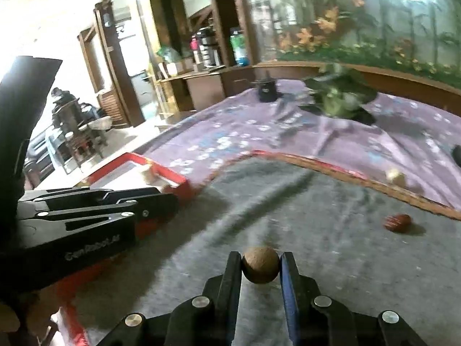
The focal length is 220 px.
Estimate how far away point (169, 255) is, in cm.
22.2
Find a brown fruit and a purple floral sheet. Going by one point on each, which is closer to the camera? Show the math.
Brown fruit: at (261, 264), depth ≈ 11.2 cm
Purple floral sheet: at (411, 137), depth ≈ 34.0 cm
Compare the depths: 11.2 < 34.0
Closer: brown fruit
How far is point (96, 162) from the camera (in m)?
2.531
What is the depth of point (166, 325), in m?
0.067
